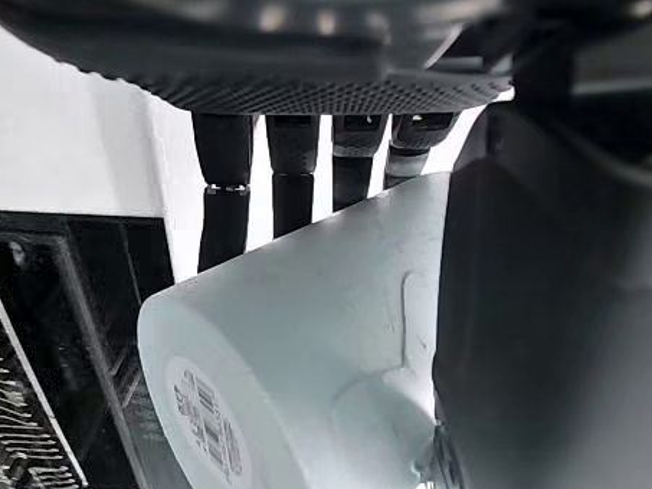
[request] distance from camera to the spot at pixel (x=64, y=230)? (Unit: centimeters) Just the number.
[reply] 40.9
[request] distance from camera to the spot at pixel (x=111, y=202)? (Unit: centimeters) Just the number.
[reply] 38.4
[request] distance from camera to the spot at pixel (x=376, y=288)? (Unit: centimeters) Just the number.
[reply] 8.5
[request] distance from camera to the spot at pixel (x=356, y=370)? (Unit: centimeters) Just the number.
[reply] 7.3
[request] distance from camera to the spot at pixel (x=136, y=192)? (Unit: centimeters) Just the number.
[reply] 37.7
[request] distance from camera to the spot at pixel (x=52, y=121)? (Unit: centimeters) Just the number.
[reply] 34.0
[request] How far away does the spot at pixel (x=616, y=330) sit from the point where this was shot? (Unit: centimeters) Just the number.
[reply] 4.4
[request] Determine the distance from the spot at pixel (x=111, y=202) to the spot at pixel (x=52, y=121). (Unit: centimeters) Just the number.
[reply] 8.1
